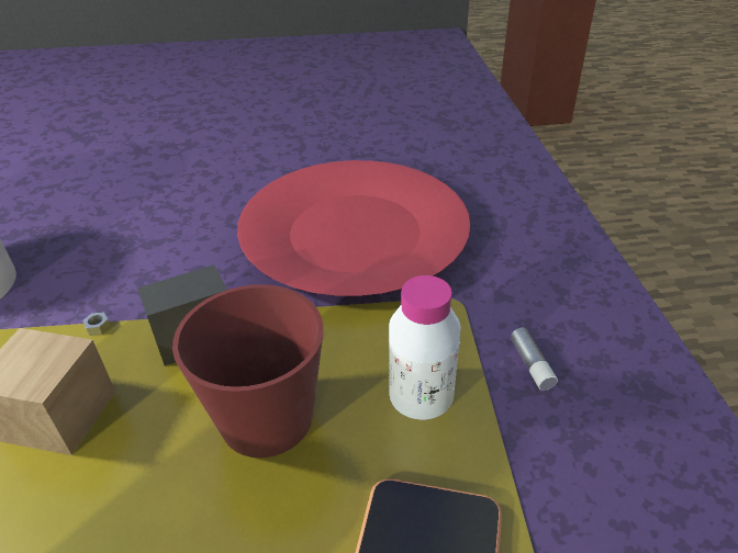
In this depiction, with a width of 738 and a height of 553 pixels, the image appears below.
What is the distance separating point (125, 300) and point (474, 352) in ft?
0.929

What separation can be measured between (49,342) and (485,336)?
299 millimetres

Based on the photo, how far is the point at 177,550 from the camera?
0.357 m

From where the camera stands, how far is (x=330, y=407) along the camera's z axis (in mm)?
429

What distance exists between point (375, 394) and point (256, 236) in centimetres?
19.6

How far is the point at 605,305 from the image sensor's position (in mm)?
500

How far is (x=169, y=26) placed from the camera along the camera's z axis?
943mm

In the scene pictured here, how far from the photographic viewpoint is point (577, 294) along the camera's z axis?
51.1 centimetres

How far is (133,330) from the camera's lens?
0.490 meters

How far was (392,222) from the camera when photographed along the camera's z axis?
1.919ft

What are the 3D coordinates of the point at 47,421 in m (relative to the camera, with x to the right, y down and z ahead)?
(-0.191, 0.087, 0.386)

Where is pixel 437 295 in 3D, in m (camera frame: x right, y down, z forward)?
(0.041, 0.011, 0.371)

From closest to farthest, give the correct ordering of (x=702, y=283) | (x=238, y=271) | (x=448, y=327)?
(x=448, y=327) < (x=238, y=271) < (x=702, y=283)

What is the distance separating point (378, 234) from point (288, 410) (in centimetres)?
24.0

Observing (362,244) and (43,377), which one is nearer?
(43,377)

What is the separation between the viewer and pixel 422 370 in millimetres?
386
